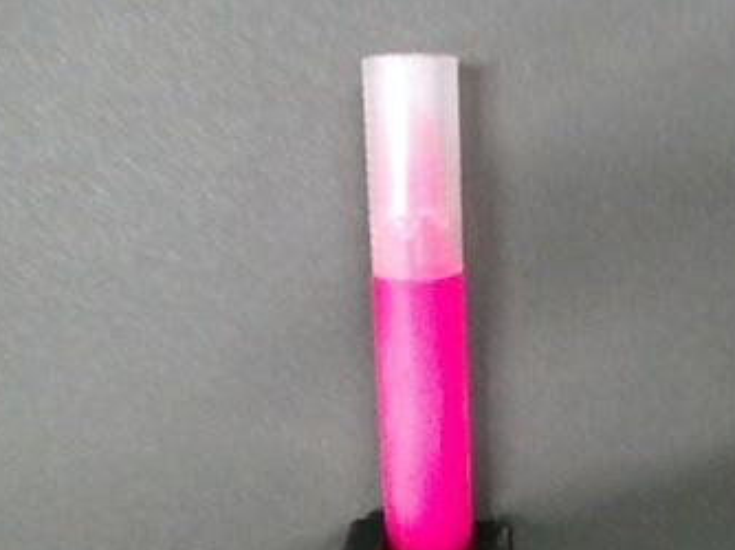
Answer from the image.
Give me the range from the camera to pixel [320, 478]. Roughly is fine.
Somewhere near 16 centimetres.

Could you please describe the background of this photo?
The background is a plain grey surface with some soft, darker shading.

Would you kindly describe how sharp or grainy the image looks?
Slightly blurry and grainy.

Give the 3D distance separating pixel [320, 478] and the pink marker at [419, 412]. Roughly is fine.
Roughly 3 centimetres.

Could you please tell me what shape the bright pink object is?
A long, thin cylinder.

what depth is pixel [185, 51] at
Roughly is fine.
Depth: 16 centimetres.

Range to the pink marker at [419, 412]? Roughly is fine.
I'd say 14 centimetres.

